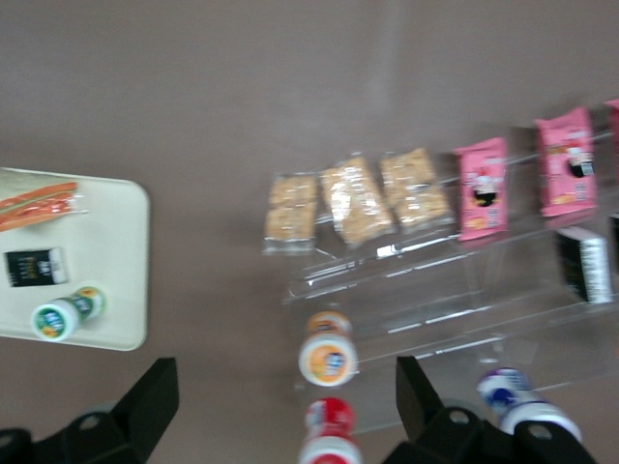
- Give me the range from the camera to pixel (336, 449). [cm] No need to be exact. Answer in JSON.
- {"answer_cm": 34}
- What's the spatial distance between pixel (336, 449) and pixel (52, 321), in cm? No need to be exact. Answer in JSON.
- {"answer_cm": 41}
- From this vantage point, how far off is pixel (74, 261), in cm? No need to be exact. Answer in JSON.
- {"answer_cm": 57}
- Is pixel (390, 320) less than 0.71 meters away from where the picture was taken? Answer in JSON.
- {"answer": true}
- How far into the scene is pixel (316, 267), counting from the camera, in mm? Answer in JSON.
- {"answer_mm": 550}
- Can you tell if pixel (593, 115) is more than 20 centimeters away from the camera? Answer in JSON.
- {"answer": true}
